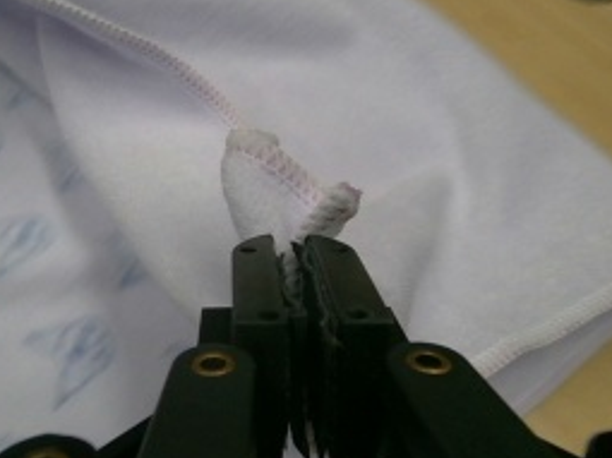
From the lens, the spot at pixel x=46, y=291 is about 0.180 m away.
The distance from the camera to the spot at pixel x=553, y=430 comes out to 0.200 m.
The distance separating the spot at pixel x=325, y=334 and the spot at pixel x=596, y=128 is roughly 0.272 m.
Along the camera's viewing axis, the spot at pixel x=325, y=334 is 0.080 m out.
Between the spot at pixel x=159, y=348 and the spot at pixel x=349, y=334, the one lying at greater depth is the spot at pixel x=159, y=348.
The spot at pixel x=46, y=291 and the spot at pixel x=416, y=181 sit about 0.164 m from each other.
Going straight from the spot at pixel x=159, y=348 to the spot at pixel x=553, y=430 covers 0.147 m.
